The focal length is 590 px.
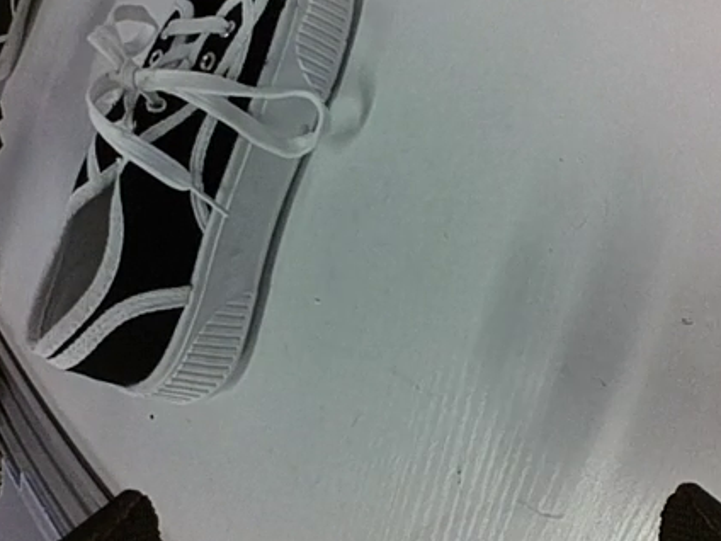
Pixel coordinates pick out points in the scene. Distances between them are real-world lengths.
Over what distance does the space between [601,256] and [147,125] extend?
0.172m

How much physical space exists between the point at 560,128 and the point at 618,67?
0.092ft

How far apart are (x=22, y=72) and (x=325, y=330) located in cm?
55.0

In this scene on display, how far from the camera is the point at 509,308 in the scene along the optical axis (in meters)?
0.185

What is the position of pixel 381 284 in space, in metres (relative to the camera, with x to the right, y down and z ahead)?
(0.008, 0.005, 0.218)

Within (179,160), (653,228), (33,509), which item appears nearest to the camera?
(653,228)

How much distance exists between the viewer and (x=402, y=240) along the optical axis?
214mm

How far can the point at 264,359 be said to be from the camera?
256 millimetres

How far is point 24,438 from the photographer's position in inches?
16.68

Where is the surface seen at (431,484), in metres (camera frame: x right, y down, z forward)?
(0.024, 0.076, 0.198)

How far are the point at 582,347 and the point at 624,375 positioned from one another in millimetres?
16

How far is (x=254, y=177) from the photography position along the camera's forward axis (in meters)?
0.227

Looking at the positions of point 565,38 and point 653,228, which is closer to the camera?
point 653,228

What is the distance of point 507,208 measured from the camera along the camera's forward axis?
0.188 m

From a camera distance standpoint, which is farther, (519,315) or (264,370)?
(264,370)

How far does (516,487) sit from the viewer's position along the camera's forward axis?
0.584 feet

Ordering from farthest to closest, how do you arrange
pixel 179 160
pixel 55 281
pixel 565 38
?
pixel 55 281 > pixel 179 160 > pixel 565 38

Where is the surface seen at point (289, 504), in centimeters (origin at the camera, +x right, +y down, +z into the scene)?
(-3.2, 10.2, 24.1)

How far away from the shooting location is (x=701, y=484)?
14.1 cm

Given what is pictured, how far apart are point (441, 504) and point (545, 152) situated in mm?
126

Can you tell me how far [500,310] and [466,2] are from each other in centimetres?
11.6

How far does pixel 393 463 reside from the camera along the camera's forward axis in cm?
20.9

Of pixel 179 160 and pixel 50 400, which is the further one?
pixel 50 400
